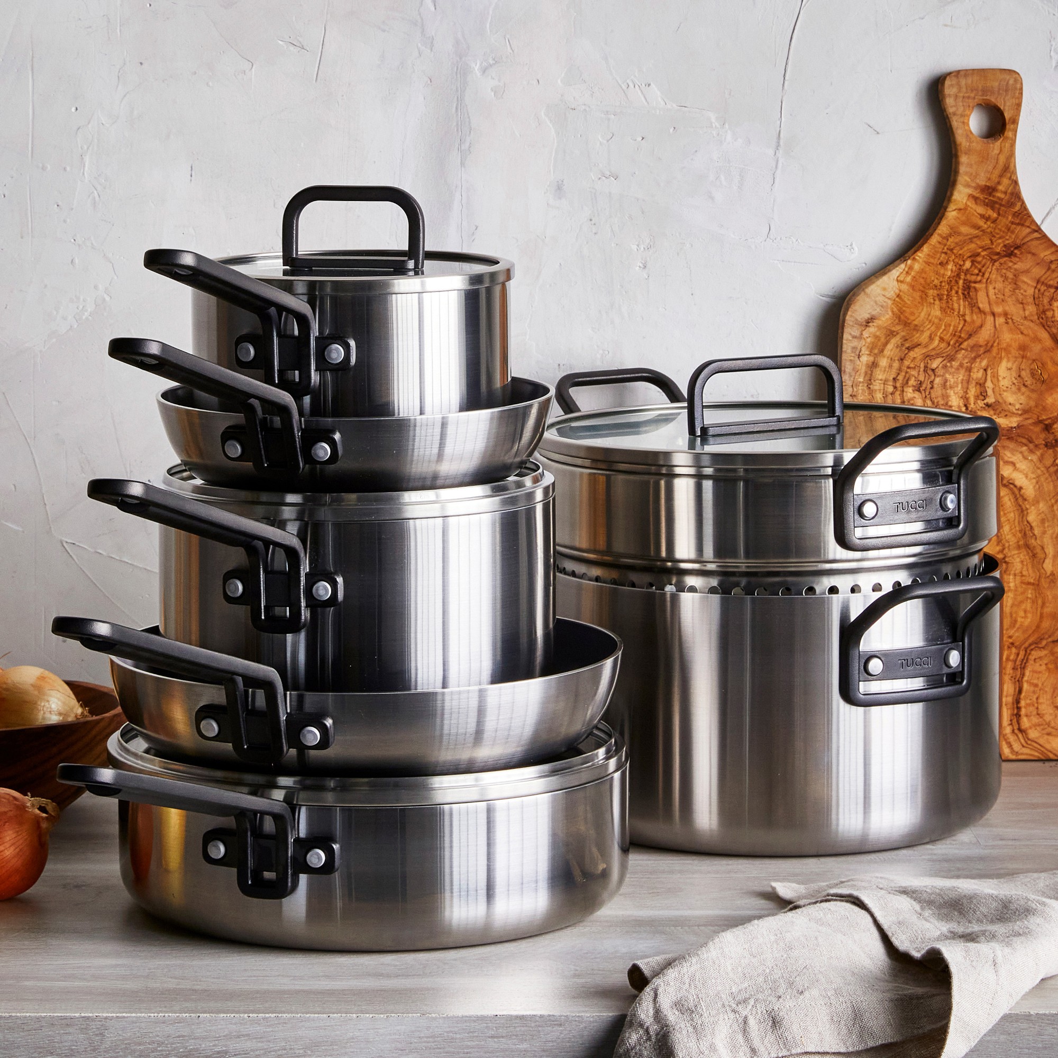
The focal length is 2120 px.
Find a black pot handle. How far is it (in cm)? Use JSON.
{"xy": [223, 846], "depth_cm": 107.0}
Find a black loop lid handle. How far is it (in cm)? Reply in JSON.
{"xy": [764, 423], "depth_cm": 127.2}
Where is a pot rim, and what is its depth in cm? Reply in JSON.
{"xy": [386, 790], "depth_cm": 106.9}
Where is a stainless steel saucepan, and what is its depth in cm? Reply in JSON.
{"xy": [368, 847], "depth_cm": 106.4}
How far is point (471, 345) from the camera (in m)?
1.110
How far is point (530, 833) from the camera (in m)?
1.087
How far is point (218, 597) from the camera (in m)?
1.091
